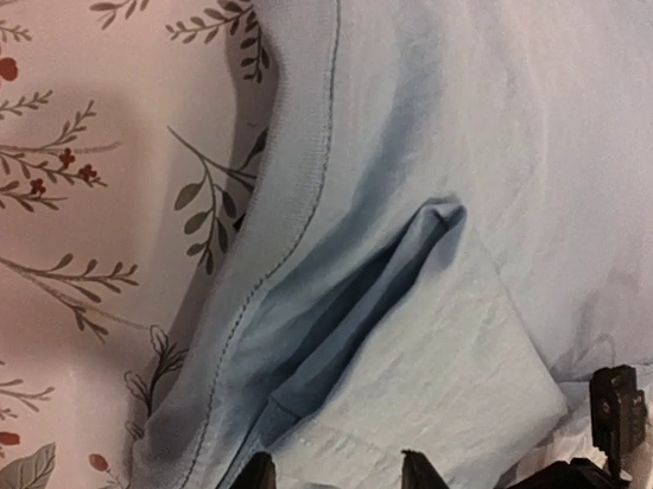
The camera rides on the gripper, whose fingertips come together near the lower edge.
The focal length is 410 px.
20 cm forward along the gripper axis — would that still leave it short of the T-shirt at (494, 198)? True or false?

False.

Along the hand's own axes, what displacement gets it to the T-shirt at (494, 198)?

6.4 cm right, 4.4 cm up and 9.0 cm forward.

